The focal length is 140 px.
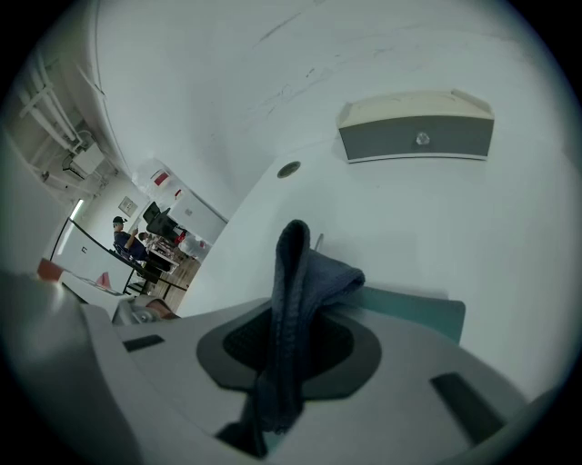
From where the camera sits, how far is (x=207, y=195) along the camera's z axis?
94.4 cm

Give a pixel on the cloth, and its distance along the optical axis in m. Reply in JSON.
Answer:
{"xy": [296, 299], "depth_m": 0.083}

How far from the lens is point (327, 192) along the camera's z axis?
0.20 meters

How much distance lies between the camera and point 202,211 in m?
1.07

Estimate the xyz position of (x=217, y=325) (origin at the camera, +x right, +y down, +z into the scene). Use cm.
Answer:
(-3.8, 4.9, 5.8)

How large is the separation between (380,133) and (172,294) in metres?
2.85

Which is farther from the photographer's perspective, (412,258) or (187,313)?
(187,313)

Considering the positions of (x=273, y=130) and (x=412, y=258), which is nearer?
(x=412, y=258)

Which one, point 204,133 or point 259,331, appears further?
point 204,133

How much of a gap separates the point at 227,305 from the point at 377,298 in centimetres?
18.3

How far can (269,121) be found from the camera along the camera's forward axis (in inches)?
12.30

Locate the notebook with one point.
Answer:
(414,309)

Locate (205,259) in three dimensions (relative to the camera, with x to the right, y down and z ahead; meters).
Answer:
(-0.191, 0.063, 0.275)

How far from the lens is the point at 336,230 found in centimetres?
15.6

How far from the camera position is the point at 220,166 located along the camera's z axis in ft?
1.90

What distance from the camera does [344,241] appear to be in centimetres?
14.3

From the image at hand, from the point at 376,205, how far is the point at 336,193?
0.06 metres

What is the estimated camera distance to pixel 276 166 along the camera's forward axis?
368mm

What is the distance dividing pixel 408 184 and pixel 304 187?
162 millimetres

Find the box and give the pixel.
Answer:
[416,126]
